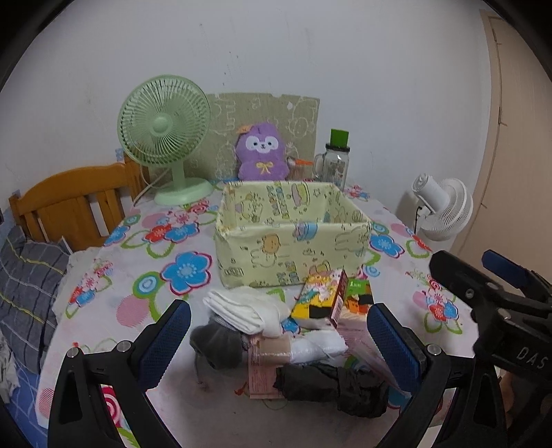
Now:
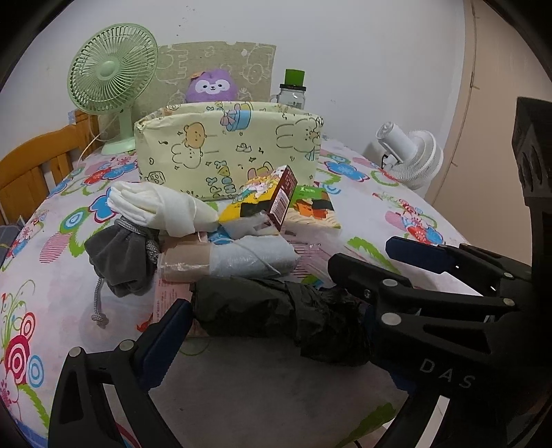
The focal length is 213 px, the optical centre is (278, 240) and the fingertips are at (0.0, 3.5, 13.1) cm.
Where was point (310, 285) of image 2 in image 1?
[351, 369]
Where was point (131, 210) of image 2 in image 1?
[236, 321]
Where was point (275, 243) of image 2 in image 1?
[332, 338]
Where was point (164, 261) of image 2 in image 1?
[258, 352]
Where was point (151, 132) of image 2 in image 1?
[234, 240]
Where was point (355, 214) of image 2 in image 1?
[388, 297]
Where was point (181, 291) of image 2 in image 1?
[269, 371]
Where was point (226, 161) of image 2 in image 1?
[294, 261]
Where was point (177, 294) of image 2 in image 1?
[265, 372]
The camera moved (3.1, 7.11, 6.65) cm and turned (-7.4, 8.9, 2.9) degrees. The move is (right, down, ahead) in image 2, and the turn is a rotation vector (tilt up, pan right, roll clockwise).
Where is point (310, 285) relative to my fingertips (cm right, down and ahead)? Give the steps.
Same point in image 1: (351, 369)
Lens distortion: too large to triangulate
Depth by eye ≈ 11.1 cm
Right of the camera = (x - centre x) * depth / focal length = (310 - 278) * 11.1 / 213 = 1.7 cm
Down from the camera = (y - centre y) * depth / focal length = (285 - 240) * 11.1 / 213 = 2.3 cm
From the fingertips = (right, down, depth) - fingertips = (1.7, 2.3, 11.1) - (0.0, 3.5, 13.1) = (1.7, -1.2, -2.0) cm
Is that point where the fingertips would close? maybe
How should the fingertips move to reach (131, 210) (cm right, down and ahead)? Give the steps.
Same point in image 1: (236, 321)
Lens distortion: too large to triangulate
Depth by eye ≈ 11.4 cm
Right of the camera ≈ -9.6 cm
Down from the camera ≈ -2.0 cm
From the fingertips = (right, down, depth) - fingertips = (-9.6, -2.0, 11.4) - (0.0, 3.5, 13.1) = (-9.6, -5.5, -1.7) cm
Is that point where the fingertips would close? no
